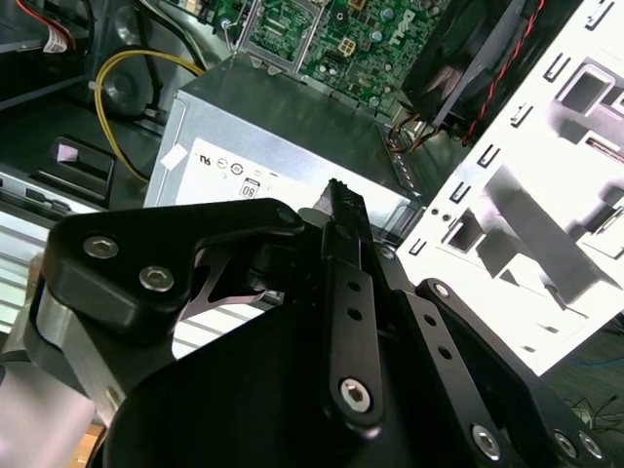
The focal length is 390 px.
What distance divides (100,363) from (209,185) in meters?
0.152

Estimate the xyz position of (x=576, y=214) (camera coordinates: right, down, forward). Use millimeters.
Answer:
(267, -17, 384)

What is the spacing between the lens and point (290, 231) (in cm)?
11.0

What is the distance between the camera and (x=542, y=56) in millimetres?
159

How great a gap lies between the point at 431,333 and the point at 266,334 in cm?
3.7

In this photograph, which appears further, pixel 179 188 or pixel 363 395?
pixel 179 188

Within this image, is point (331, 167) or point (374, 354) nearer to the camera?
point (374, 354)

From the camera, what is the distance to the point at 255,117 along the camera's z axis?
204 millimetres

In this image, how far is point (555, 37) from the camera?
0.156m

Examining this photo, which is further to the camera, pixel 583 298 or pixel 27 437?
pixel 27 437

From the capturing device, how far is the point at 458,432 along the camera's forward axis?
0.212 ft

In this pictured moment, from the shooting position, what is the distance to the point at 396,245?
0.217 meters

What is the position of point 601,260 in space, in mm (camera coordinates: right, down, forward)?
(314, 32, 414)

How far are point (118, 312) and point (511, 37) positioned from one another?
18.5cm

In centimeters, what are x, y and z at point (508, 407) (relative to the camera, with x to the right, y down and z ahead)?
(4.5, 4.1, 8.8)

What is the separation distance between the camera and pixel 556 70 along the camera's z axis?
161 millimetres

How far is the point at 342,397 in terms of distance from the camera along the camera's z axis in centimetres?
6.2

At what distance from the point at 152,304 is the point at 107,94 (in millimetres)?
331

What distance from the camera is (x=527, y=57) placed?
16.5 centimetres

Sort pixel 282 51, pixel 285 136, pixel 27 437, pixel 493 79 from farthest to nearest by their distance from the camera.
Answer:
pixel 27 437
pixel 282 51
pixel 285 136
pixel 493 79

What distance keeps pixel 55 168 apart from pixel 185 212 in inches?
6.30

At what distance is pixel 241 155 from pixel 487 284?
1.168ft

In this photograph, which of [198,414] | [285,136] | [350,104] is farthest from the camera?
[350,104]
